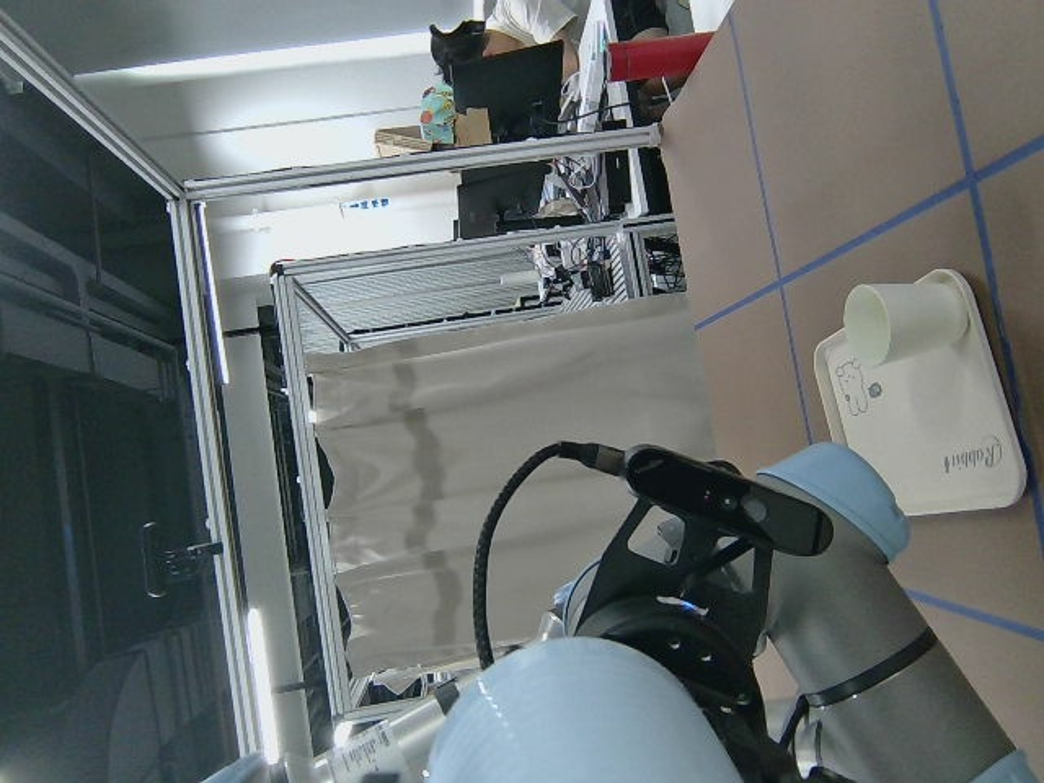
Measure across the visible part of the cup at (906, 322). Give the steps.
Real size ≈ 6.5 cm
Edge pixels: (905, 285), (907, 356)
Size in pixels = √((907 - 905)² + (356 - 285)²) = 71 px
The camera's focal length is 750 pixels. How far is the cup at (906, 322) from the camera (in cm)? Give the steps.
Depth = focal length · real size / size in pixels = 750 · 6.5 / 71 = 68.7 cm
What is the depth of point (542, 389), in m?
1.998
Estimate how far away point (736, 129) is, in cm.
111.4
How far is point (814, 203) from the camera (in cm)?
92.0
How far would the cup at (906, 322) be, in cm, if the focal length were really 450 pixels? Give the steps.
Depth = focal length · real size / size in pixels = 450 · 6.5 / 71 = 41.2 cm
